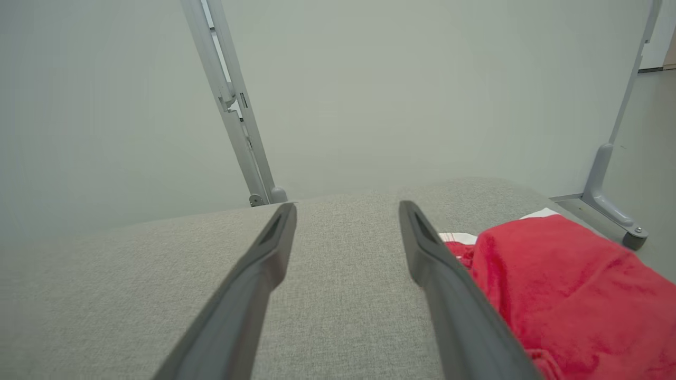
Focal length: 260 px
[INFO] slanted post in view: Yes.
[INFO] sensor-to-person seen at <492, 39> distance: No person visible.
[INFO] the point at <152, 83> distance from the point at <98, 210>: 16.9 in.
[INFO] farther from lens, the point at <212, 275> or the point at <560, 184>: The point at <560, 184>.
